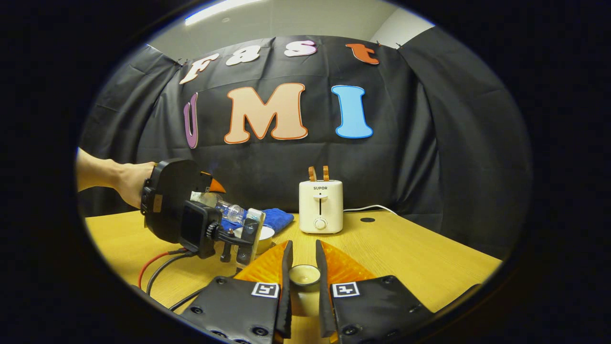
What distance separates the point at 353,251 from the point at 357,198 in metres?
0.37

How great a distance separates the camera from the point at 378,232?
0.39 m

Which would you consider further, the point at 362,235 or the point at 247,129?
the point at 247,129

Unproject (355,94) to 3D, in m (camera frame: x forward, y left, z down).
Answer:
(0.607, -0.240, -0.445)

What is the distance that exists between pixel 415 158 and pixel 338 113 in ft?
1.42

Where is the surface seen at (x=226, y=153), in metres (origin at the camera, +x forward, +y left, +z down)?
(0.637, 0.372, -0.121)

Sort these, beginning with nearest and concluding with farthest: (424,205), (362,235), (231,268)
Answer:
(231,268) < (362,235) < (424,205)

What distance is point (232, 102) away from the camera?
0.60 metres

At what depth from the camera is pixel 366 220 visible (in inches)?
20.80

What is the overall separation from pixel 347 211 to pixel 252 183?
46.0 cm

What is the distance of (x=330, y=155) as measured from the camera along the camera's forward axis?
63.8cm

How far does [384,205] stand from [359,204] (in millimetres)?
125

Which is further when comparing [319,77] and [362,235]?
[319,77]

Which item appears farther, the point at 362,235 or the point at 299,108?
the point at 299,108

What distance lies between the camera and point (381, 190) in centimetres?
62.6

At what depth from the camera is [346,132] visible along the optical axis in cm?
61.9

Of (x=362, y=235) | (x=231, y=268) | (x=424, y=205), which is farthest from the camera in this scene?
(x=424, y=205)

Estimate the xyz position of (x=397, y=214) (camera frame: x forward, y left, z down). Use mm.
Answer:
(622, -450, 210)

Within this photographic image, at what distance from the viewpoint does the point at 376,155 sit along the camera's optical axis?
61.0 centimetres

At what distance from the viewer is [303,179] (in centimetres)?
65.4

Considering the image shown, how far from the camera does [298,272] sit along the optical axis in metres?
0.10

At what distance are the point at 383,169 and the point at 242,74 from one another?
93.1 cm

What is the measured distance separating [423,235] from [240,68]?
119.7cm
